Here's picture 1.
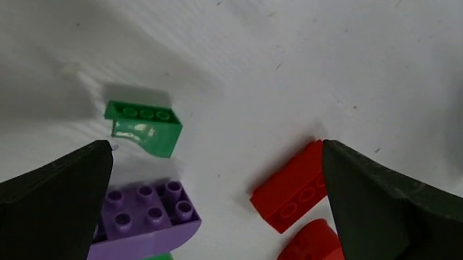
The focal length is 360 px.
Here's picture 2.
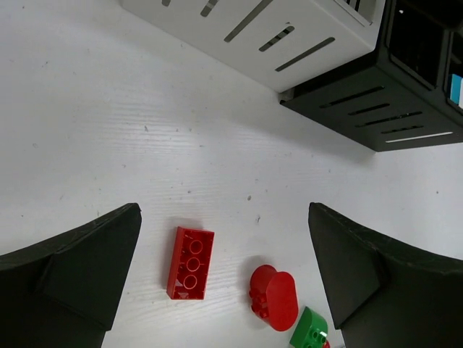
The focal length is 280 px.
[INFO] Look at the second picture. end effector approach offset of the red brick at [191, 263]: 2.3 centimetres
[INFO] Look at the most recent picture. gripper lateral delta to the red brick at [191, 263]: left: 3.3 centimetres
